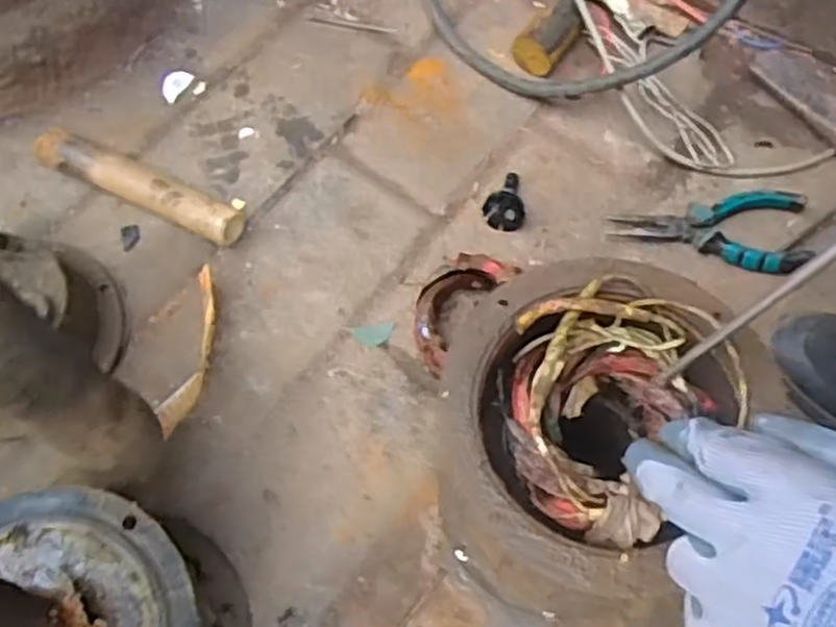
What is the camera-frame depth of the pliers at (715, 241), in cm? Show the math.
Edge pixels: (608, 218), (813, 255)
True size parallel to the image plane ≈ 16.7 cm
Apparent size = √((813 − 608)² + (255 − 218)²) = 208 px
Focal length ≈ 780 px
Depth = focal length × true size ÷ apparent size = 780 × 16.7 ÷ 208 = 62.6 cm
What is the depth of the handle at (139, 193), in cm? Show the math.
Edge pixels: (37, 138), (243, 232)
True size parallel to the image plane ≈ 18.5 cm
Apparent size = √((243 − 37)² + (232 − 138)²) = 226 px
Depth = focal length × true size ÷ apparent size = 780 × 18.5 ÷ 226 = 63.8 cm
